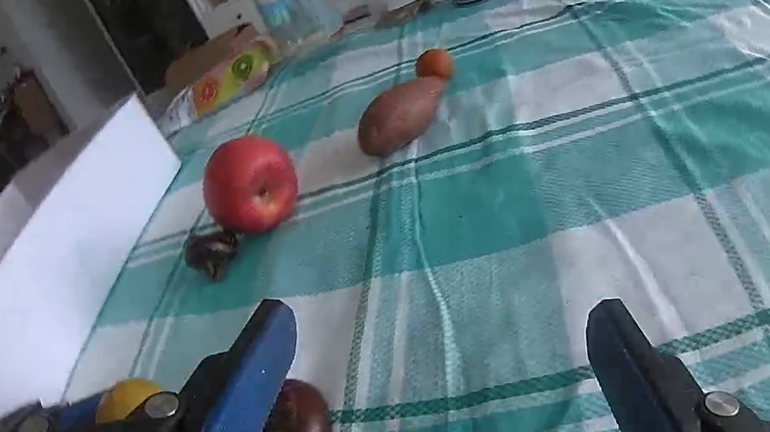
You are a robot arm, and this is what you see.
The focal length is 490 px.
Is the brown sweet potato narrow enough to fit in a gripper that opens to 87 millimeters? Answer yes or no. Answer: yes
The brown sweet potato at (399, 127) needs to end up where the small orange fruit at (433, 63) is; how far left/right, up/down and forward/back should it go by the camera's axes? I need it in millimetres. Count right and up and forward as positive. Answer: (22, 61, 70)
